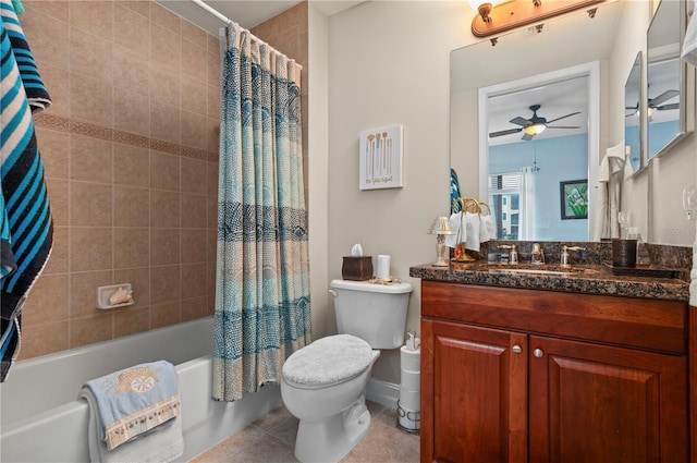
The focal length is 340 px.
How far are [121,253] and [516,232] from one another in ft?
7.37

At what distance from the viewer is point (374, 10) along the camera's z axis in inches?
85.4

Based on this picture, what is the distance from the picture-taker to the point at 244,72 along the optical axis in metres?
1.77

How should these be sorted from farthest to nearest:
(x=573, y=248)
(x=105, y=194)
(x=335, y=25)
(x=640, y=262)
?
1. (x=335, y=25)
2. (x=105, y=194)
3. (x=573, y=248)
4. (x=640, y=262)

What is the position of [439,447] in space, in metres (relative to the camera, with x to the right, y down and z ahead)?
(0.36, 0.86, 1.34)

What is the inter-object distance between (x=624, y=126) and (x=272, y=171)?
168 centimetres

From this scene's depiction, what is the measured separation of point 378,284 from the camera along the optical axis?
6.38 ft

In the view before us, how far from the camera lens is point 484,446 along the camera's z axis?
1246 mm

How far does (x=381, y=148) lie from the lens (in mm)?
2104

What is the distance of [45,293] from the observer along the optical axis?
1.73 m

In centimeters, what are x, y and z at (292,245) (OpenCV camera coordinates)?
(-34, 9, 203)

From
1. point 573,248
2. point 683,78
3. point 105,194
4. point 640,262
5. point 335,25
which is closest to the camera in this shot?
point 683,78

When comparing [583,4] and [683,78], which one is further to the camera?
[583,4]

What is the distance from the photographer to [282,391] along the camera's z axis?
4.92ft

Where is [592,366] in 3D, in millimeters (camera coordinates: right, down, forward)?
(775, 428, 1070)

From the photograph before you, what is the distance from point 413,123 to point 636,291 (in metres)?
1.39

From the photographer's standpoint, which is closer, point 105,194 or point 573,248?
point 573,248

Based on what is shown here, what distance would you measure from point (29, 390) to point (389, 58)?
2.60 m

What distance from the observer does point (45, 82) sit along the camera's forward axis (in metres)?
1.72

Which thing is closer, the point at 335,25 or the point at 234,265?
the point at 234,265

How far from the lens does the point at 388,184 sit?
2.08 meters

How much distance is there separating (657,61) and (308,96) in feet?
5.68

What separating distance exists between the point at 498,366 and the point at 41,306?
2.17 metres
